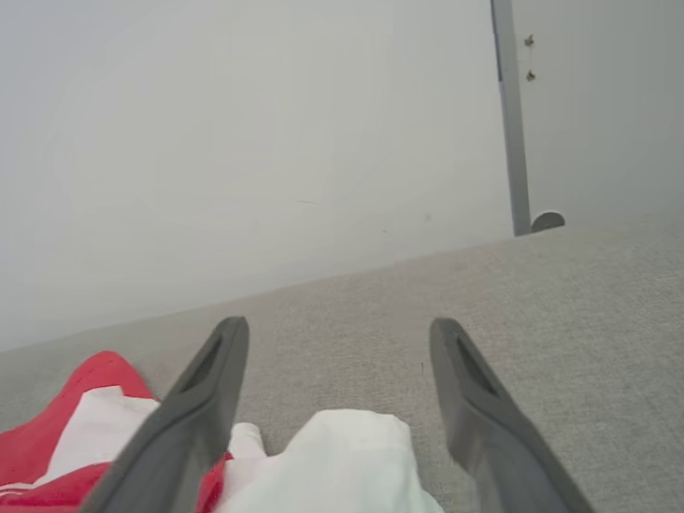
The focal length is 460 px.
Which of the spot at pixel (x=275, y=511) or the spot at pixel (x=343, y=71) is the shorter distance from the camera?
the spot at pixel (x=275, y=511)
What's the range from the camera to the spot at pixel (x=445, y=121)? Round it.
0.52 meters
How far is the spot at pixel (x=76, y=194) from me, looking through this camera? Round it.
0.56 meters
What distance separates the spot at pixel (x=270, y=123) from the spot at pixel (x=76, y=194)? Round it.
0.26 meters
